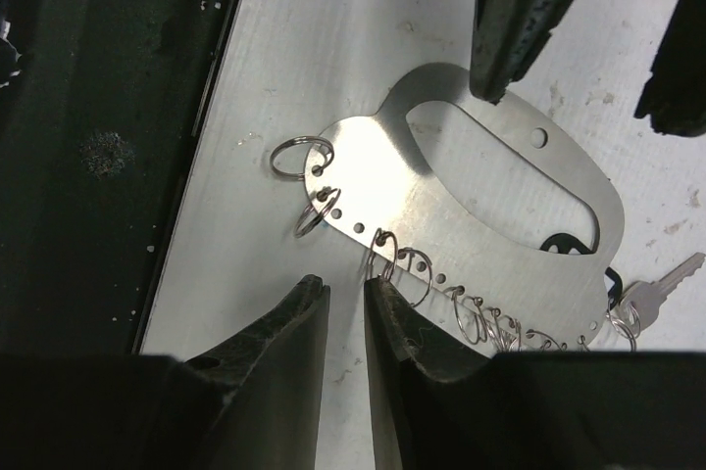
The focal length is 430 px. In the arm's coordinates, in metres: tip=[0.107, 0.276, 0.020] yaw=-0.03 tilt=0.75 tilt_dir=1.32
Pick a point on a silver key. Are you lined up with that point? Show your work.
Silver key: at (645, 294)
Spot straight below the gripper: (335, 274)
Gap right in the image: about 0.148 m
Gap up in the image: about -0.018 m
Image right, in the arm's axes = (cos(yaw), sin(yaw)) = (cos(-0.03), sin(-0.03)) = (1.000, -0.030)
Image up, in the arm's axes = (-sin(yaw), cos(yaw)) = (0.030, 1.000)
Move = gap right * image right + gap up * image up = 0.148 * (1.000, -0.030) + (-0.018) * (0.030, 1.000) = (0.147, -0.022) m
New position = tip + move = (0.107, 0.276) + (0.147, -0.022) = (0.254, 0.254) m
Distance to move = sqrt(0.147^2 + (-0.022)^2) = 0.149 m
Lined up (within 0.02 m)? 0.149 >= 0.02, so no
